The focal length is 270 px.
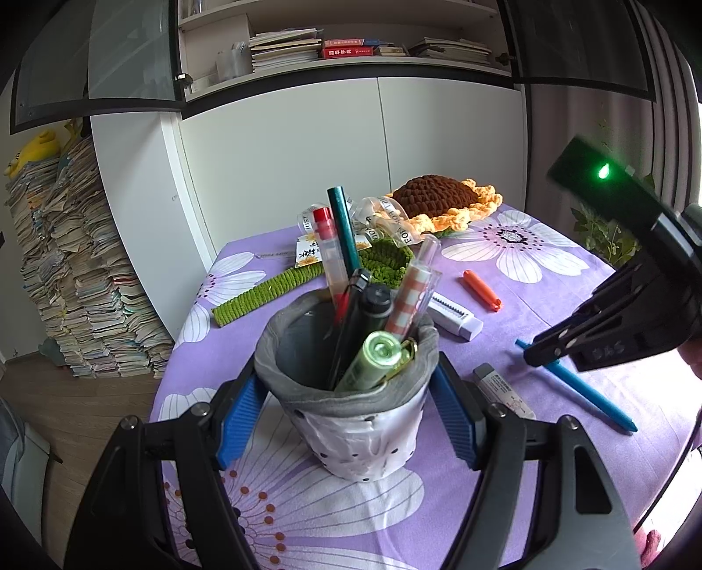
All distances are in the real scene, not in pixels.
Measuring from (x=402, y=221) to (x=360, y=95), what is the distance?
1.561ft

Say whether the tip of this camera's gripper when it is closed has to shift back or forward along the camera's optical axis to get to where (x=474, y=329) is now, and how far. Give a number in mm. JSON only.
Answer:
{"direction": "forward", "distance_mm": 78}

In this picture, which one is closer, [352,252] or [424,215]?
[352,252]

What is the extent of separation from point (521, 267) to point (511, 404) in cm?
21.0

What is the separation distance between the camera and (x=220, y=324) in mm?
268

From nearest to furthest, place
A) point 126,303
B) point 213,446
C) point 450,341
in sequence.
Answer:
point 213,446
point 450,341
point 126,303

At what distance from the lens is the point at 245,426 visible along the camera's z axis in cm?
8.3

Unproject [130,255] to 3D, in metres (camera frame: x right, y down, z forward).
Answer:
(-0.620, -0.087, 0.558)

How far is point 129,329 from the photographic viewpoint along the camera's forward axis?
754 mm

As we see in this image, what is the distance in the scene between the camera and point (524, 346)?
18.2cm

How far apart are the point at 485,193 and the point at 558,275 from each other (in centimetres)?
16.8

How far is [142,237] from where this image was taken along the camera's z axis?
0.55 meters

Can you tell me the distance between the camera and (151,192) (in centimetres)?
49.7

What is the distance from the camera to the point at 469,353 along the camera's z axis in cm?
20.0

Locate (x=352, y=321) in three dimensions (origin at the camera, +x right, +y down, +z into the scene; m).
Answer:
(0.000, 0.011, 0.088)

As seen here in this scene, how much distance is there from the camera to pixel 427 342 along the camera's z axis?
0.301ft

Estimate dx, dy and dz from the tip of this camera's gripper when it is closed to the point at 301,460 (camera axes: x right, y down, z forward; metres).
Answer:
(-0.032, 0.077, 0.014)

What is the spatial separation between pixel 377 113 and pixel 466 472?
0.72 m

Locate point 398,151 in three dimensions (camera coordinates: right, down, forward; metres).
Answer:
(0.124, -0.364, 0.652)

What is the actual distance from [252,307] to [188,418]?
0.743 feet

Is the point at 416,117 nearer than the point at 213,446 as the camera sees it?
No

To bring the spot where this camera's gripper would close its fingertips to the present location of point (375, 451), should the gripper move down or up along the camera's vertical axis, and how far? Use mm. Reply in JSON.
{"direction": "down", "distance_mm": 35}

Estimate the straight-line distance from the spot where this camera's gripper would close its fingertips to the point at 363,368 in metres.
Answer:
0.06

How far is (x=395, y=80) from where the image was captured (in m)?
0.54

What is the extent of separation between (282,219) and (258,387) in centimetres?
64.5

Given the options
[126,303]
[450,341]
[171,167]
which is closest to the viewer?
[450,341]

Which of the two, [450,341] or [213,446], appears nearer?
[213,446]
